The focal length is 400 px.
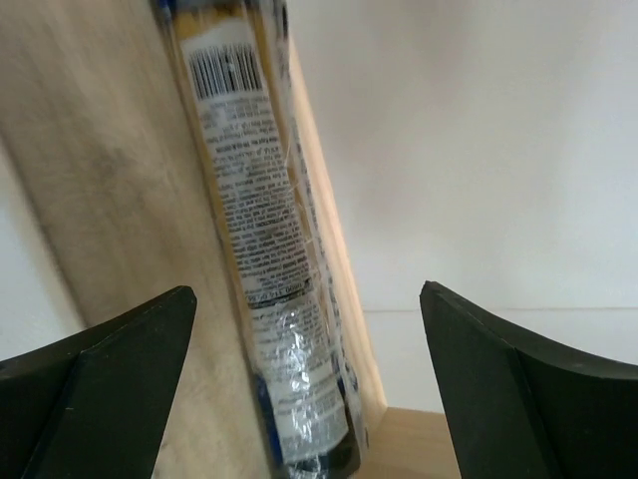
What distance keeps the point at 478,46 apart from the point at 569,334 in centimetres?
37.2

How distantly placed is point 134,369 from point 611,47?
1.336ft

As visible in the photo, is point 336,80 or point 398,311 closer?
point 336,80

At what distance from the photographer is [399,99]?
413 millimetres

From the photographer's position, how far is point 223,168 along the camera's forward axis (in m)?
0.18

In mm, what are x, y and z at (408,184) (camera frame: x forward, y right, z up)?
(476, 105, 70)

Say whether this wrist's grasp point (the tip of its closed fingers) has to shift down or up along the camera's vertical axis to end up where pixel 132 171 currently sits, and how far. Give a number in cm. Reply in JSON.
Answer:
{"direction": "up", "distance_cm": 4.8}

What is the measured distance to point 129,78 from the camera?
16.3 cm

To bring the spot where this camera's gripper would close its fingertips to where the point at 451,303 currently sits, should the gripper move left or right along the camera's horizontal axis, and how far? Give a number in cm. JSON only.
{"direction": "right", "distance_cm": 4.4}

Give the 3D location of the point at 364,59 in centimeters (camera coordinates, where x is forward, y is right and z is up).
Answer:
(40.1, 4.4, 18.7)

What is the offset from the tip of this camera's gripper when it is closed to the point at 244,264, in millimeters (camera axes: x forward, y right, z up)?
(36, -30, 9)

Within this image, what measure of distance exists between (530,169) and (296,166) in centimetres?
31.8

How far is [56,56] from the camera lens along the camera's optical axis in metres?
0.14

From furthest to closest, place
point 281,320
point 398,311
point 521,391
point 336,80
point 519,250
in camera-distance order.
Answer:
point 398,311
point 519,250
point 336,80
point 281,320
point 521,391

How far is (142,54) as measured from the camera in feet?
0.56

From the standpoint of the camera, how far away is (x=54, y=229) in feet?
0.44

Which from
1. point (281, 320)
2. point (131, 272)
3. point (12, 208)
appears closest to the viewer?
point (12, 208)

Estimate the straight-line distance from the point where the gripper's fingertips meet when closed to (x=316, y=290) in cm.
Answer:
5.1

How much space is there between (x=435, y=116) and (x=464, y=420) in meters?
0.36

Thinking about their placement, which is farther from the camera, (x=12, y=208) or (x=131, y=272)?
(x=131, y=272)

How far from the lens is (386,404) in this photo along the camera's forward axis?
34.4 centimetres

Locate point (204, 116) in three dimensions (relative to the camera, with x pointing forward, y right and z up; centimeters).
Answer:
(17.4, -5.1, 5.6)

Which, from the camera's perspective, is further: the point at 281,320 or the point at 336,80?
the point at 336,80

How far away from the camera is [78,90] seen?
0.477 feet

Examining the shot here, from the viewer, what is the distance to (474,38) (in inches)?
13.79

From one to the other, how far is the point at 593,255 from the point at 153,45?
48.4 centimetres

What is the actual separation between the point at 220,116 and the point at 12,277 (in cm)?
9.9
